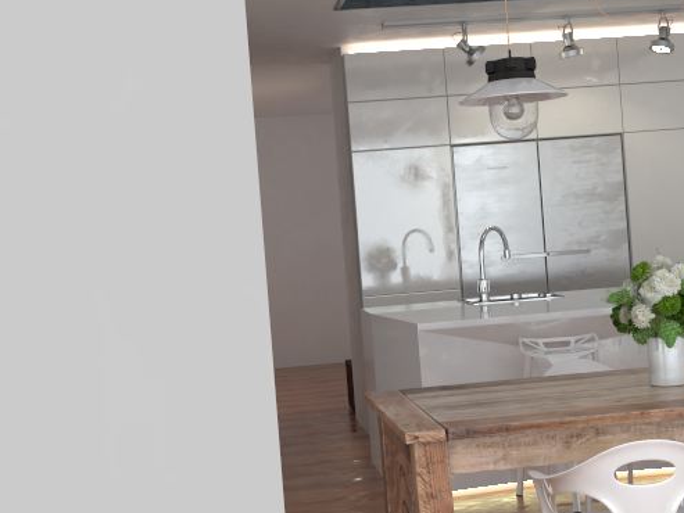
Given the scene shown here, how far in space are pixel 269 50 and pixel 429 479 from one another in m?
4.60

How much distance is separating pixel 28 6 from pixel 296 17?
5043 millimetres

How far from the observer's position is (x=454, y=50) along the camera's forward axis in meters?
7.78

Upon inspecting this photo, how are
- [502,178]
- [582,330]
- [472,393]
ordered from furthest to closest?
[502,178], [582,330], [472,393]

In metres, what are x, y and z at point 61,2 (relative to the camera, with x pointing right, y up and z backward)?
(-0.39, 0.35, -1.70)

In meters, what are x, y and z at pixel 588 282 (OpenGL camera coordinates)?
(1.59, -0.16, -7.90)

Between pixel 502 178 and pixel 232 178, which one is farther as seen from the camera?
pixel 502 178

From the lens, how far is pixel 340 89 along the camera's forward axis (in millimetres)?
8028

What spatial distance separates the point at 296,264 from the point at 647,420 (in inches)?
343

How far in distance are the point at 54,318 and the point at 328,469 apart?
5.37 m

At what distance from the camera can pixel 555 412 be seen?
3806 millimetres

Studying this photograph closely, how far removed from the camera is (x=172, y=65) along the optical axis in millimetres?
1717

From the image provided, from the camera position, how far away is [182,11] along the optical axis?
1.72 meters

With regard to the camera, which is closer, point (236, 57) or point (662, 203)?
point (236, 57)

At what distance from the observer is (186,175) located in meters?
1.72

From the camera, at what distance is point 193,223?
172 centimetres

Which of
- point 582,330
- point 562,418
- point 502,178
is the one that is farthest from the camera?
point 502,178

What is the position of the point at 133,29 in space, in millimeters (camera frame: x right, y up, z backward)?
(-289, 315, -1710)

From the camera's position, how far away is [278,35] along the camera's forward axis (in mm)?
7207

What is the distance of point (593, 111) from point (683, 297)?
3.86 metres

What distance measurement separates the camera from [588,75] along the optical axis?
787 centimetres

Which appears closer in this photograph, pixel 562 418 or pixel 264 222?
pixel 562 418

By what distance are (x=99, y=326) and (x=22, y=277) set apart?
12 centimetres
